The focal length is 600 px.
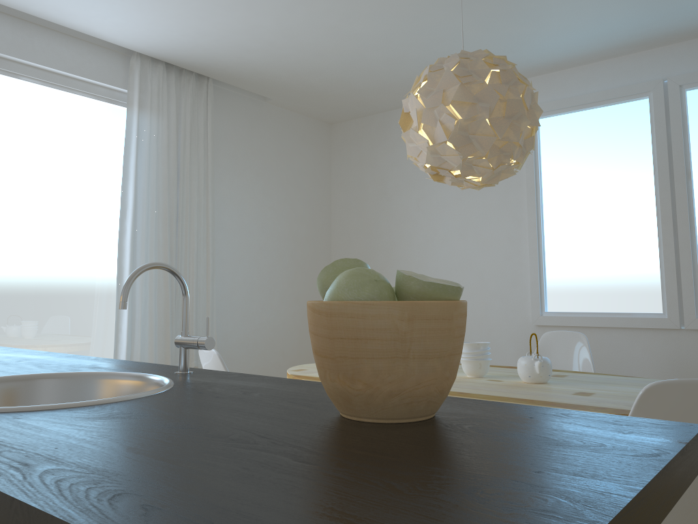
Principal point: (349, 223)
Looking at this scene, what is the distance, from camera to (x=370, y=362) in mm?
681

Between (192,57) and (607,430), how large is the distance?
3897 millimetres

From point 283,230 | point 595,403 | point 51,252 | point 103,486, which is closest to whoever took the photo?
point 103,486

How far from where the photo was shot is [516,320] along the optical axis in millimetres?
4356

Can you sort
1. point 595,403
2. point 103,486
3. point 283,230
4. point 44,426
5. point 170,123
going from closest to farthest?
point 103,486, point 44,426, point 595,403, point 170,123, point 283,230

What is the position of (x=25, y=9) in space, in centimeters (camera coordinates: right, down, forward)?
(-181, -120, 338)

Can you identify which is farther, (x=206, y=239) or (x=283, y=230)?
(x=283, y=230)

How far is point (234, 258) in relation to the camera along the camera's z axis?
15.1 feet

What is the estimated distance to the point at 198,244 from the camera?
4.28m

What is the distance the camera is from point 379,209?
521 centimetres

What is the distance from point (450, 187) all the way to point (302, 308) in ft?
5.27

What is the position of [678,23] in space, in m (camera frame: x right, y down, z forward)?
(1.96, -1.19, 3.58)

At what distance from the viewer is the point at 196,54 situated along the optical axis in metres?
4.02

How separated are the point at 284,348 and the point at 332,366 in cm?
435

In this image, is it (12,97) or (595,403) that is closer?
(595,403)

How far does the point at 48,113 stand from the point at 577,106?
136 inches

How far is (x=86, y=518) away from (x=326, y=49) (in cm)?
378

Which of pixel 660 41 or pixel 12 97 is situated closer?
pixel 12 97

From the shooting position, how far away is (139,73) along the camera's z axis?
4001 millimetres

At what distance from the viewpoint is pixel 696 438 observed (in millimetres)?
642

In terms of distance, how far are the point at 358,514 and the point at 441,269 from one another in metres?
4.43

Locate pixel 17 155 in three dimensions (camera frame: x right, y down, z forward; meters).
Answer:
(-1.93, -0.39, 3.51)

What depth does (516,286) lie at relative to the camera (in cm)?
438
